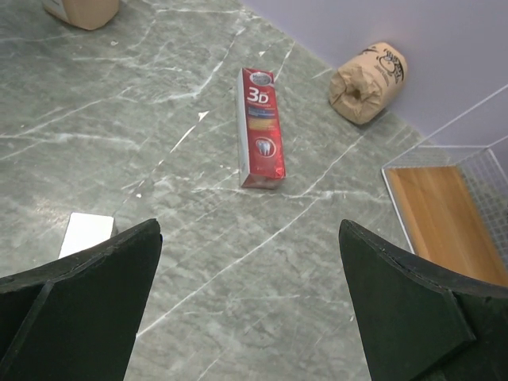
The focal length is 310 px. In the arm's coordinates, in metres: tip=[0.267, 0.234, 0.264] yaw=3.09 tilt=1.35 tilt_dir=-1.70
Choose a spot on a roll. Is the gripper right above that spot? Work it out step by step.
Roll: at (367, 82)
Going straight down, the gripper lands at: (190, 296)
Error right in the picture: about 0.240 m
Error up in the picture: about 0.331 m
Picture right, in the arm's axes = (cos(yaw), sin(yaw)) = (cos(3.09), sin(3.09)) = (-0.999, 0.052)
Picture up, in the arm's axes = (-sin(yaw), cos(yaw)) = (-0.052, -0.999)
Move = error right * picture right + error up * picture up = 0.240 * (-0.999, 0.052) + 0.331 * (-0.052, -0.999) = (-0.257, -0.318) m
Goal = tip + move = (0.267, 0.234) + (-0.257, -0.318) = (0.010, -0.084) m
Distance to move = sqrt((-0.257)^2 + (-0.318)^2) = 0.409 m
Lined up (within 0.02 m)? 0.409 >= 0.02, so no
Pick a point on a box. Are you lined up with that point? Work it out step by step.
Box: at (259, 136)
Going straight down, the gripper lands at: (190, 296)
Error right in the picture: about 0.073 m
Error up in the picture: about 0.219 m
Picture right, in the arm's axes = (cos(yaw), sin(yaw)) = (cos(3.09), sin(3.09)) = (-0.999, 0.052)
Picture up, in the arm's axes = (-sin(yaw), cos(yaw)) = (-0.052, -0.999)
Move = error right * picture right + error up * picture up = 0.073 * (-0.999, 0.052) + 0.219 * (-0.052, -0.999) = (-0.084, -0.215) m
Goal = tip + move = (0.267, 0.234) + (-0.084, -0.215) = (0.183, 0.019) m
Distance to move = sqrt((-0.084)^2 + (-0.215)^2) = 0.231 m
Lined up (within 0.02 m)? 0.231 >= 0.02, so no
